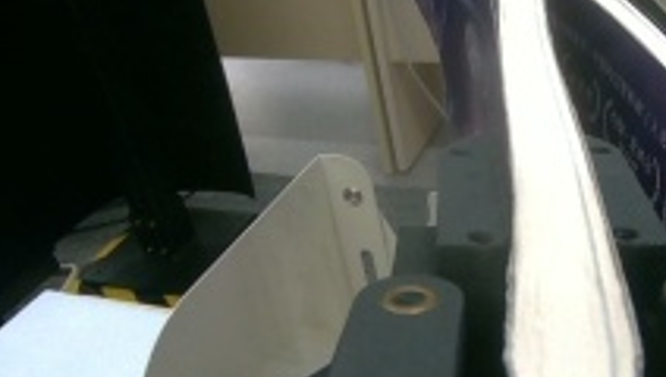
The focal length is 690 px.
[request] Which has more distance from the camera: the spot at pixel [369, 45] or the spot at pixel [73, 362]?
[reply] the spot at pixel [369, 45]
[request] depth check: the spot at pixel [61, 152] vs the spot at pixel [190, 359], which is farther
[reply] the spot at pixel [61, 152]
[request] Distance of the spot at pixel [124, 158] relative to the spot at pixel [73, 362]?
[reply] approx. 1.11 metres
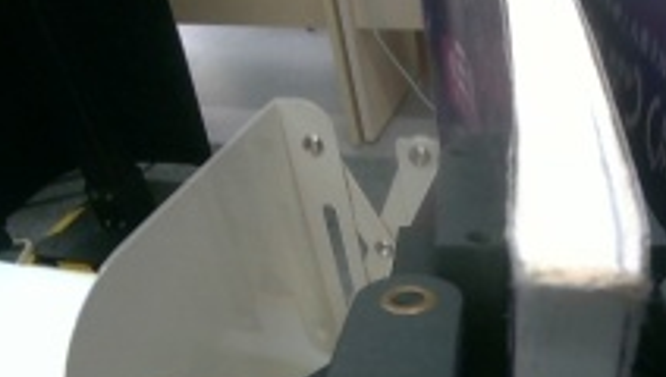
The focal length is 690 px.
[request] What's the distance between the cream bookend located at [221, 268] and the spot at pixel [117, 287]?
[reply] approx. 0.05 metres
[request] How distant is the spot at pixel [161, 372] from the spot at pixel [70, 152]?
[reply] approx. 1.48 metres
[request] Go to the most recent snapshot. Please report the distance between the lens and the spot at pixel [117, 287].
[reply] approx. 0.22 metres
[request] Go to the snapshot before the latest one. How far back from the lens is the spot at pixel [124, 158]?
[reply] approx. 1.57 metres
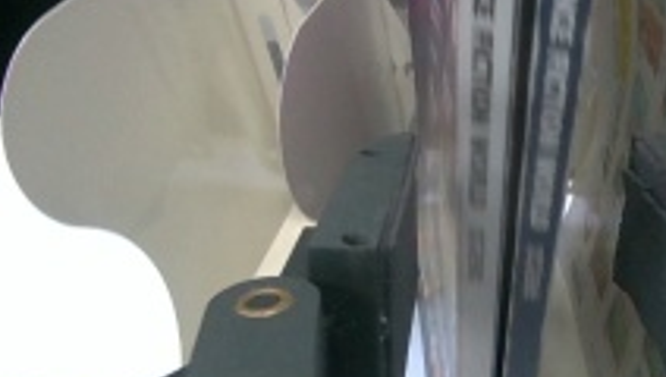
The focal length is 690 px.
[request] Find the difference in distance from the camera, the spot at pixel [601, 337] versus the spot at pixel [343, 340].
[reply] approx. 0.19 metres
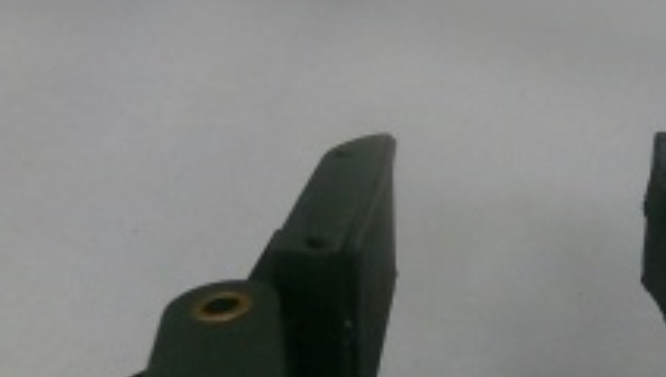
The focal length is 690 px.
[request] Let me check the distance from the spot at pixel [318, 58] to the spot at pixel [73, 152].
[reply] approx. 0.07 metres
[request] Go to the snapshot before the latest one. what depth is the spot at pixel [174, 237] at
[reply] approx. 0.31 metres
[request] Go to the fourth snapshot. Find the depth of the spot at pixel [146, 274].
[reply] approx. 0.16 metres
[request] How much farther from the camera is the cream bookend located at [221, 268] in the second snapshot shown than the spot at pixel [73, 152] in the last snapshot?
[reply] 0.07 metres
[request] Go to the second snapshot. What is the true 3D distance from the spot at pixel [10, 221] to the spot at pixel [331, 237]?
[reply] approx. 1.41 metres
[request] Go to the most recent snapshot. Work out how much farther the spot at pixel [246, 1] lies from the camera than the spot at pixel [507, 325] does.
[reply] approx. 0.10 metres
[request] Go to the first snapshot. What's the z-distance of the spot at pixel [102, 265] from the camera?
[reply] approx. 1.67 metres
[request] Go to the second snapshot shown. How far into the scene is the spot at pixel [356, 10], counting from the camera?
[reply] approx. 1.59 metres
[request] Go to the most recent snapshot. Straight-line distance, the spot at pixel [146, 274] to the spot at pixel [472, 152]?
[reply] approx. 0.08 metres
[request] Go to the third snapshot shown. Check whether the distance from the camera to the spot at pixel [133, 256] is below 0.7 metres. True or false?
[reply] true
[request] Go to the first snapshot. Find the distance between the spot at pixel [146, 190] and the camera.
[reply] approx. 1.61 metres
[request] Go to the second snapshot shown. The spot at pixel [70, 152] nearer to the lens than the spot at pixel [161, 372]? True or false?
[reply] false
